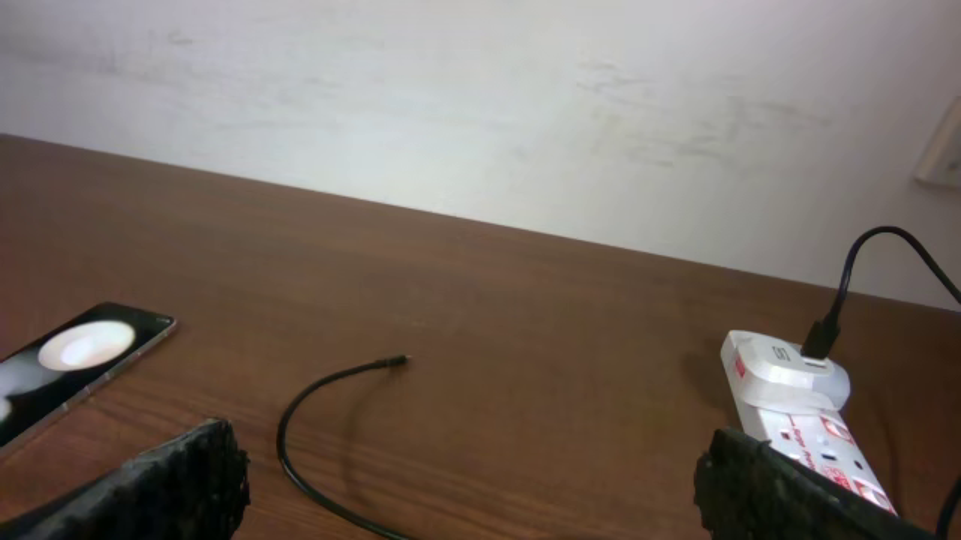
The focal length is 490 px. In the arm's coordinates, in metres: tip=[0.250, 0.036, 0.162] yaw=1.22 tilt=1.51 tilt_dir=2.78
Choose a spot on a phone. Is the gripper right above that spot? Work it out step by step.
Phone: pixel (51, 374)
Where the gripper would land: below the image
Error right in the image: about -0.270 m
Error up in the image: about 0.183 m
Image right, in the arm's axes = (cos(yaw), sin(yaw)) = (cos(1.22), sin(1.22)) = (0.344, 0.939)
Image up, in the arm's axes = (-sin(yaw), cos(yaw)) = (-0.939, 0.344)
Move = error right * image right + error up * image up = -0.270 * (0.344, 0.939) + 0.183 * (-0.939, 0.344) = (-0.265, -0.191) m
Goal = tip + move = (0.250, 0.036) + (-0.265, -0.191) = (-0.015, -0.155) m
Length of the move = sqrt((-0.265)^2 + (-0.191)^2) = 0.327 m
Lined up (within 0.02 m)? 0.327 >= 0.02, so no
